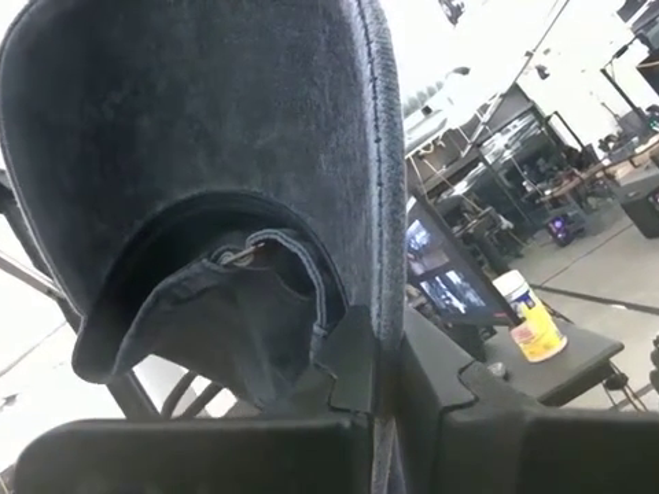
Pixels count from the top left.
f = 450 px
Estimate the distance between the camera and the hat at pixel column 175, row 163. 0.190m
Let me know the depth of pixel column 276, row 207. 0.177m
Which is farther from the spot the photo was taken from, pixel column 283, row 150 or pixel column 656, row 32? pixel column 656, row 32
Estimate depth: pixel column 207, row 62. 0.171m
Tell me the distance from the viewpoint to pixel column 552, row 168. 5.098m
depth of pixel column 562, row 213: 5.251m
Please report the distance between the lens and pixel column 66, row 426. 0.035m
